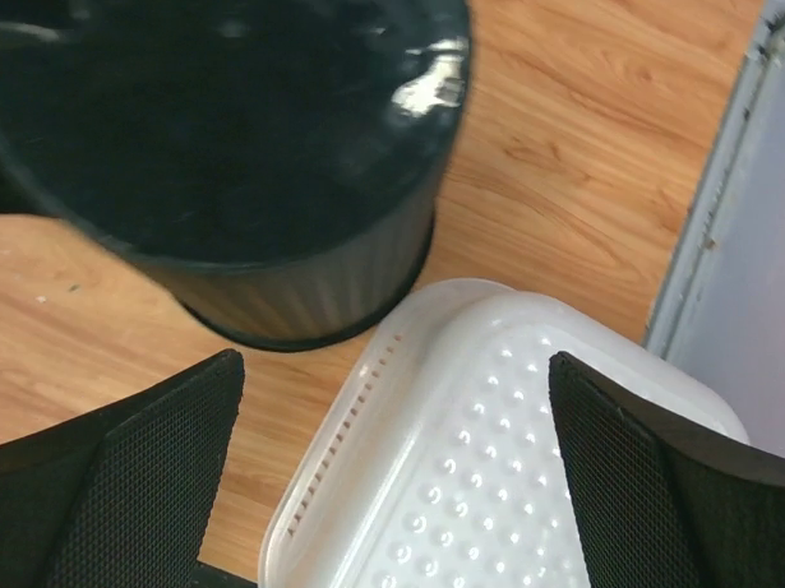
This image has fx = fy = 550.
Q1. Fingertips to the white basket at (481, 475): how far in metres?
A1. 0.195 m

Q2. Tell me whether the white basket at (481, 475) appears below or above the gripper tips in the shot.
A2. below

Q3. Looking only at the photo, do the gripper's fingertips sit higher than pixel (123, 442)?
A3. yes

